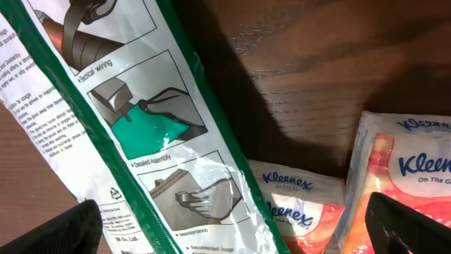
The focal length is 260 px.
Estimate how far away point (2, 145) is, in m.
0.187
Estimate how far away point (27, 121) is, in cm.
15.4
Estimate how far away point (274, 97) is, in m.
0.132
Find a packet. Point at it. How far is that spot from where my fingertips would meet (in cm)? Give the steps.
Where the fingertips would meet: at (227, 220), depth ~ 9.5 cm
Packet: at (303, 194), depth ~ 12.7 cm
Ahead = object depth - fingertip depth = 12.7 - 9.5 = 3.2 cm
Right of the fingertips ~ 3.7 cm
Down from the fingertips ~ -0.1 cm
Distance = sqrt(ahead**2 + right**2 + down**2) = sqrt(3.2**2 + 3.7**2 + (-0.1)**2) = 4.9 cm
